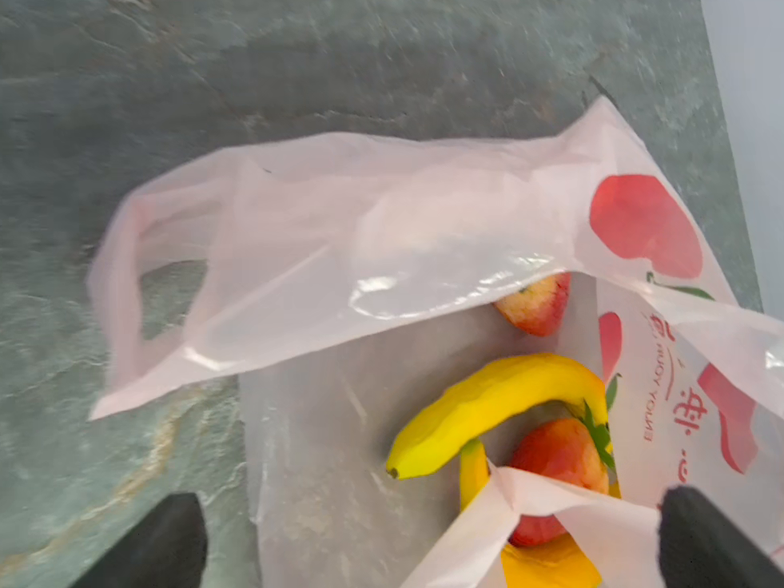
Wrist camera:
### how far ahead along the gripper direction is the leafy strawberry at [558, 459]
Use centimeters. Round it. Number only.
16

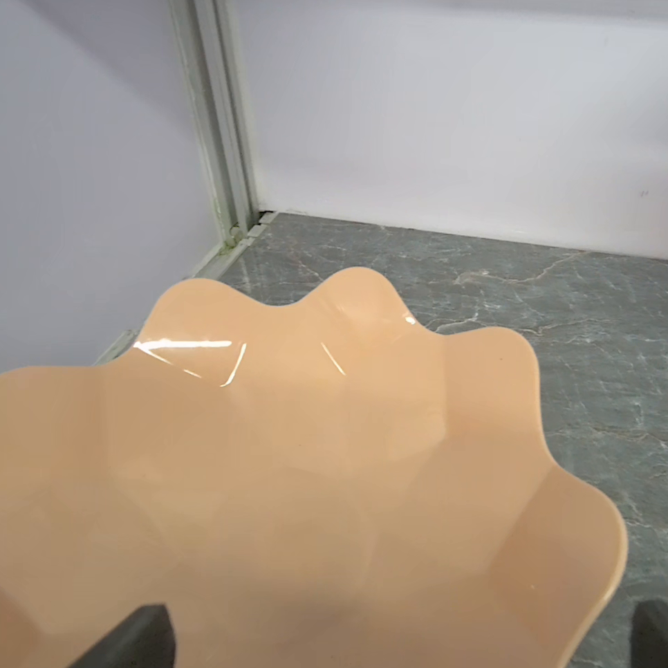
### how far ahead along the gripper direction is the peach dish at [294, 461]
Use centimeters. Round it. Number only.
14

